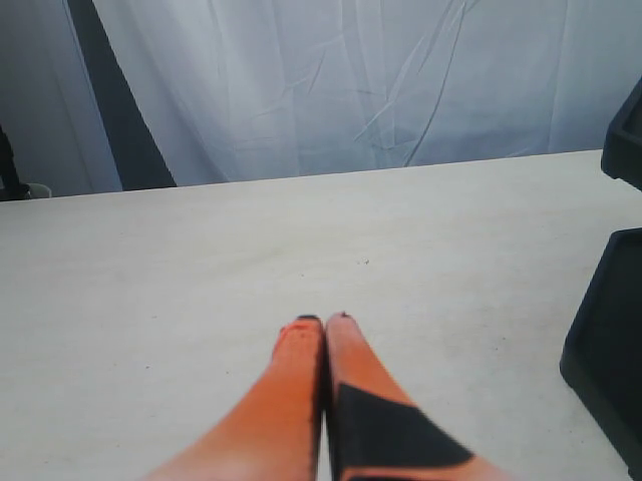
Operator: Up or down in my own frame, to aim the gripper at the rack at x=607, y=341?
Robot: Down
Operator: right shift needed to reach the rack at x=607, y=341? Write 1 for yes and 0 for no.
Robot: 1
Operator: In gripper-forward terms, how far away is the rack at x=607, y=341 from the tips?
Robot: Approximately 19.1 cm
